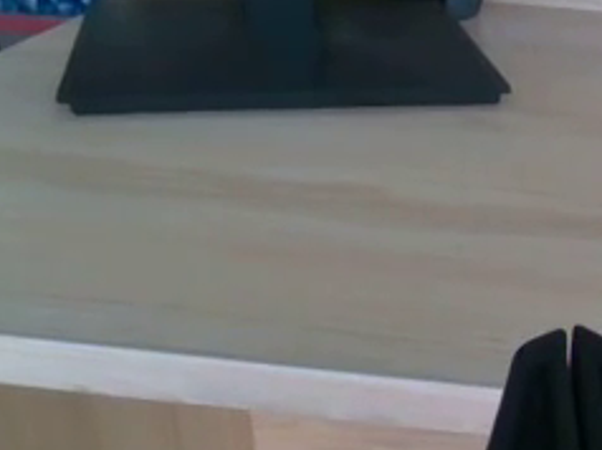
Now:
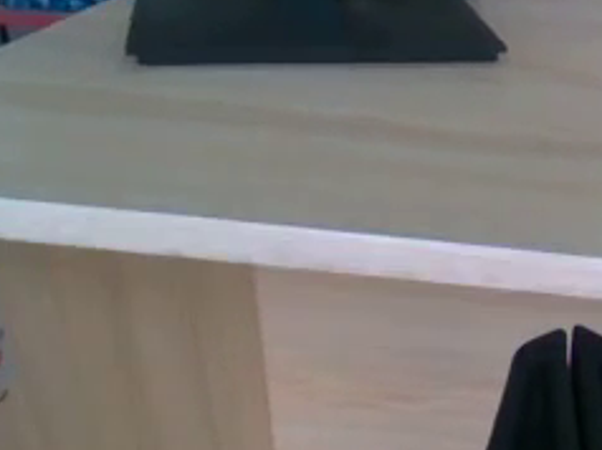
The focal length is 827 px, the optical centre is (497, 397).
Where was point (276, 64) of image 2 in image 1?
[242, 109]
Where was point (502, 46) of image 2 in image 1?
[505, 86]
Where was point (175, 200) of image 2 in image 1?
[91, 309]
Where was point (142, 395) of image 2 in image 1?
out of view
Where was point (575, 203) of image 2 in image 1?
[595, 304]
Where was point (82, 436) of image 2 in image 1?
out of view
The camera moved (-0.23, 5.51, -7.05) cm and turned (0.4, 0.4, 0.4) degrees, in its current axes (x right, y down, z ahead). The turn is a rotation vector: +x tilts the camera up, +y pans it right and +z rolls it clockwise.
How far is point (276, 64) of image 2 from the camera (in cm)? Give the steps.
Match in image 1: (242, 109)
Lens distortion: small
Corrected for the turn = (242, 109) rotated by (-0.4, -0.4, -0.4) degrees = (234, 117)
Parallax in y = 117 - 64 = 53 px
Pixels from centre = 117 - 397 = -280 px
Depth = (focal length * move down - pixels from centre * move ahead) / parallax = (827 * 5.51 - (-280) * (-7.05)) / 53 = (4556.77 - 1974) / 53 = 2582.77 / 53 = 48.7 cm
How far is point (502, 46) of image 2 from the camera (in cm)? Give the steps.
Match in image 1: (505, 86)
Lens distortion: small
Corrected for the turn = (505, 86) rotated by (-0.4, -0.4, -0.4) degrees = (497, 93)
Parallax in y = 93 - 46 = 47 px
Pixels from centre = 93 - 397 = -304 px
Depth = (focal length * move down - pixels from centre * move ahead) / parallax = (827 * 5.51 - (-304) * (-7.05)) / 47 = (4556.77 - 2143.2) / 47 = 2413.57 / 47 = 51.4 cm
